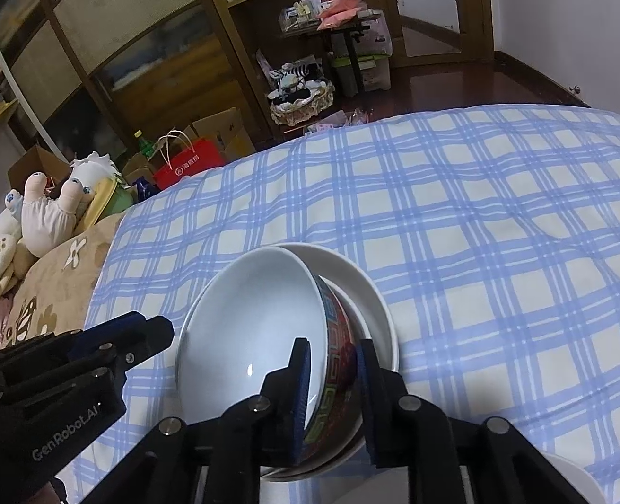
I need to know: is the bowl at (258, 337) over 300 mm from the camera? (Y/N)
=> N
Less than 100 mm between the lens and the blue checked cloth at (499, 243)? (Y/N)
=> N
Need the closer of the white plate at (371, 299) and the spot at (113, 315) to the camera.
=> The white plate at (371, 299)
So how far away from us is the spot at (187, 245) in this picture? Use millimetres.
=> 325 mm
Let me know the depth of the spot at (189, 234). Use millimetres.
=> 336 mm
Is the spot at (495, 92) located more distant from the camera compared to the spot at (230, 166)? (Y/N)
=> Y
